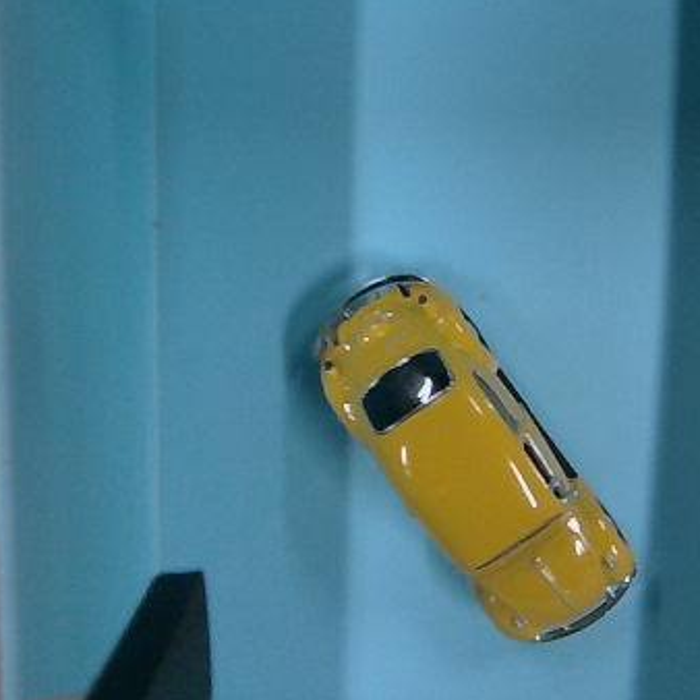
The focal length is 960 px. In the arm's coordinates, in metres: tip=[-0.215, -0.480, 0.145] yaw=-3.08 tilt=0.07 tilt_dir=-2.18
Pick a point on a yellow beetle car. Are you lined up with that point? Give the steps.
Yellow beetle car: pixel (415, 386)
Going straight down, the gripper lands at: (451, 430)
Gap right in the picture ~ -0.009 m
Gap up in the picture ~ 0.012 m
Picture right, in the arm's axes = (cos(yaw), sin(yaw)) = (cos(-3.08), sin(-3.08)) = (-0.998, -0.062)
Picture up, in the arm's axes = (-sin(yaw), cos(yaw)) = (0.062, -0.998)
Move = gap right * picture right + gap up * picture up = -0.009 * (-0.998, -0.062) + 0.012 * (0.062, -0.998) = (0.010, -0.011) m
Goal = tip + move = (-0.215, -0.480) + (0.010, -0.011) = (-0.205, -0.491) m
Length of the move = sqrt(0.010**2 + (-0.011)**2) = 0.015 m
Lined up (within 0.02 m)? 0.015 < 0.02, so yes
